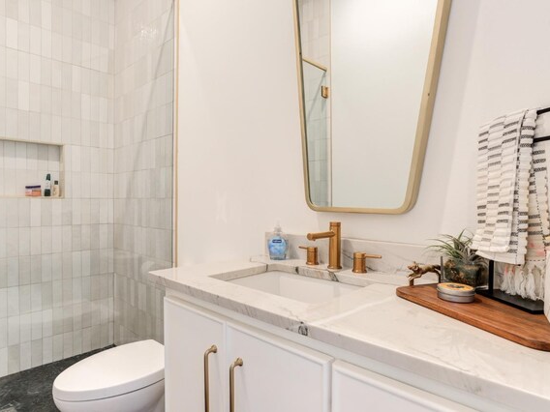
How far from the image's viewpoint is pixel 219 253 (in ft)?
5.47

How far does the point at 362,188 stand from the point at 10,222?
2061mm

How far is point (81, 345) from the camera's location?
7.58 feet

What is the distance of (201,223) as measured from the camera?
1759 millimetres

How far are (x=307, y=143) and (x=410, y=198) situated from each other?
0.44 meters

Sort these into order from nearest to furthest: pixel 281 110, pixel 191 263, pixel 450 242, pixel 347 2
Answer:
1. pixel 450 242
2. pixel 347 2
3. pixel 281 110
4. pixel 191 263

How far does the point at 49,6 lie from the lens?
2156 millimetres

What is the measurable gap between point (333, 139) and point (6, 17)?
2.09 meters

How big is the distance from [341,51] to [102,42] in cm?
195

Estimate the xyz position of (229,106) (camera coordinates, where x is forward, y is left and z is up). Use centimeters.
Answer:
(161, 21, 46)

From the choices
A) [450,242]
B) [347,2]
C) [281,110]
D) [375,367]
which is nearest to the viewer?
[375,367]

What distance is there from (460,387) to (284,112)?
1132mm

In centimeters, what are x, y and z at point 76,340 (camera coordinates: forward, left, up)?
(229, 132, -89)

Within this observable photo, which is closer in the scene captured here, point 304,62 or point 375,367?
point 375,367

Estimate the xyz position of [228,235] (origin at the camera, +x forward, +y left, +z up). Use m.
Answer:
(1.62, 0.22, -0.14)

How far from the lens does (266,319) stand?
0.76 m

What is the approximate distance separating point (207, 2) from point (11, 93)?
1.30 metres

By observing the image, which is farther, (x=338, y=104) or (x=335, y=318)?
(x=338, y=104)

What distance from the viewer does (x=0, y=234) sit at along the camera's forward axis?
2.00 meters

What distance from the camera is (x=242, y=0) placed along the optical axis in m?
1.53

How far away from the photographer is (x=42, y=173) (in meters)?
2.20

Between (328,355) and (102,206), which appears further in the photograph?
(102,206)

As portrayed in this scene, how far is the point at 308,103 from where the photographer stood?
1.30m
